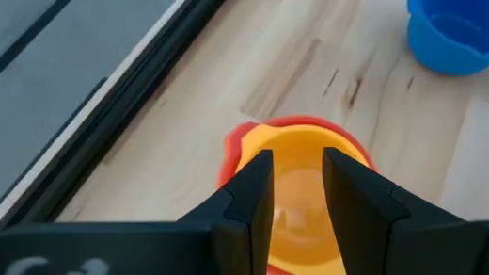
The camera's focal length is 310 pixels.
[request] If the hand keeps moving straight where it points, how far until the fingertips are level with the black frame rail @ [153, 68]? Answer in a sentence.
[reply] The fingertips would draw even with the black frame rail @ [153, 68] after a forward move of 14.4 cm.
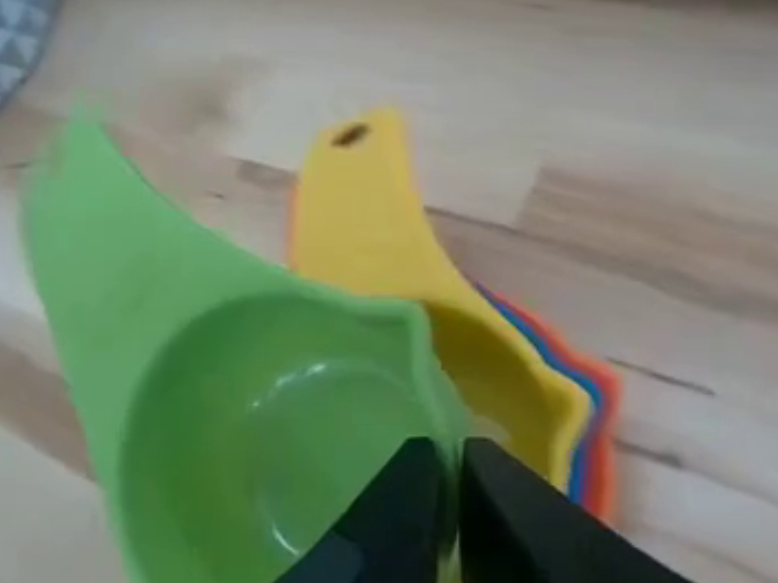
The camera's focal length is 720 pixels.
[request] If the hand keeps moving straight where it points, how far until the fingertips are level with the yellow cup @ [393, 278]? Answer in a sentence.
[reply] The fingertips would draw even with the yellow cup @ [393, 278] after a forward move of 6.0 cm.
